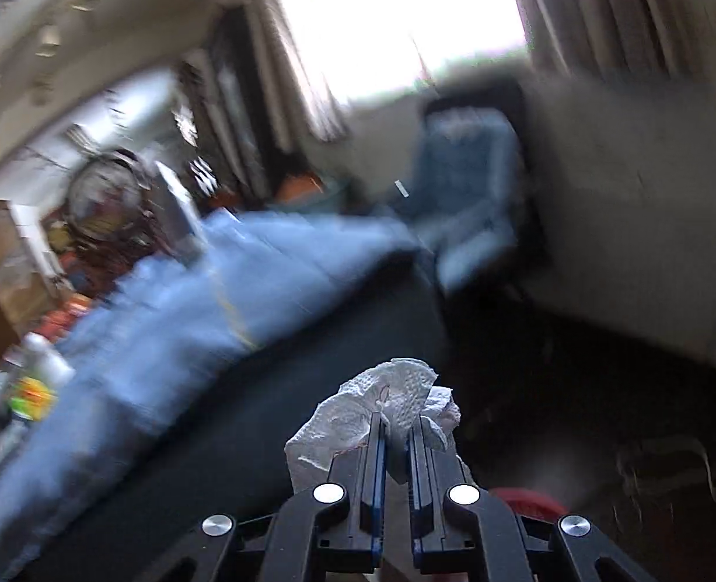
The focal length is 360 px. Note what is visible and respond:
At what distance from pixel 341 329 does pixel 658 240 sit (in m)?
0.866

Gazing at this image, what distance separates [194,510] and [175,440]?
0.061 meters

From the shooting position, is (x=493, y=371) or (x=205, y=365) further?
(x=493, y=371)

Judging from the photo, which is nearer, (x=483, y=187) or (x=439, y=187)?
(x=483, y=187)

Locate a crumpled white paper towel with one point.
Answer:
(377, 404)

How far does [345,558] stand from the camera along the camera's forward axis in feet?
0.183

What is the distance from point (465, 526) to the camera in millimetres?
60

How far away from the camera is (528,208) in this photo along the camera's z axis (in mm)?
830

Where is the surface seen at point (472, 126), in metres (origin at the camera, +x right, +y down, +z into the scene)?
(0.291, -0.447, 0.860)

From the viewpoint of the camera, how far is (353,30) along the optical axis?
1152mm

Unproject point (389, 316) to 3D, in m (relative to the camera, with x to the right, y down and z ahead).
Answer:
(0.024, 0.019, 0.272)

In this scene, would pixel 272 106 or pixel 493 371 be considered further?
pixel 272 106

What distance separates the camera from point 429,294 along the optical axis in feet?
0.950

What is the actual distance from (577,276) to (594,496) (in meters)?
0.631

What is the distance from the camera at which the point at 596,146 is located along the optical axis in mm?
701

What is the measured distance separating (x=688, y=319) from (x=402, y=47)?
1219mm

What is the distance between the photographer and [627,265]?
2.521 ft

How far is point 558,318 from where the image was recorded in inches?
41.83
